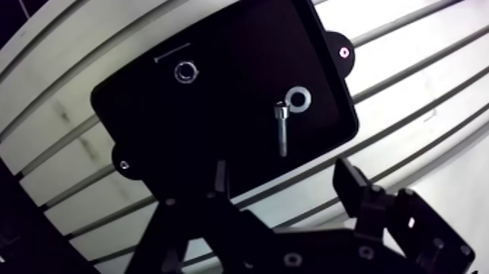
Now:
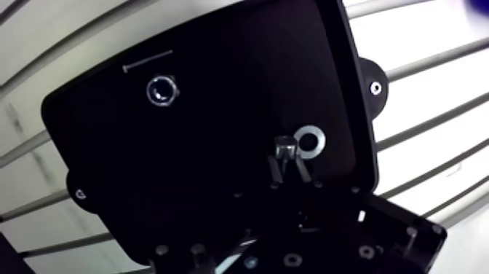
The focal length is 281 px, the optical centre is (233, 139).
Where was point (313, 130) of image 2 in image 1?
[300, 89]
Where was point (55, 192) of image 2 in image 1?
[101, 168]
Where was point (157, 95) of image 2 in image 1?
[182, 76]
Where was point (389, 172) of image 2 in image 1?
[369, 119]
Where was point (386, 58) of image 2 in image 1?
[350, 29]
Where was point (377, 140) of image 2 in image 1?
[352, 94]
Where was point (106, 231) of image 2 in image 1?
[148, 194]
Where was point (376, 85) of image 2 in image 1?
[344, 50]
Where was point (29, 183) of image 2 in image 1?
[76, 165]
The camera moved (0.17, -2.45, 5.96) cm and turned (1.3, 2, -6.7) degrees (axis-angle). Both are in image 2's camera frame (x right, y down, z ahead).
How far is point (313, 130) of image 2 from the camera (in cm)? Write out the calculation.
Match in image 1: (300, 89)
Lens distortion: small
Without the rotation = (300, 89) rotated by (-1.3, -2, 6.7) degrees = (294, 103)
Disparity in y = 103 - 130 = -27 px
Pixels from centre = 103 - 139 = -36 px
Depth = (focal length * move down - pixels from centre * move ahead) / disparity = (281 * (-2.45) - (-36) * 5.96) / (-27) = (-688.45 - (-214.56)) / (-27) = -473.89 / (-27) = 17.6 cm
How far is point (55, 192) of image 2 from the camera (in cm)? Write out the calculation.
Match in image 1: (101, 168)
Lens distortion: too large to triangulate
Estimated depth ~ 19.6 cm
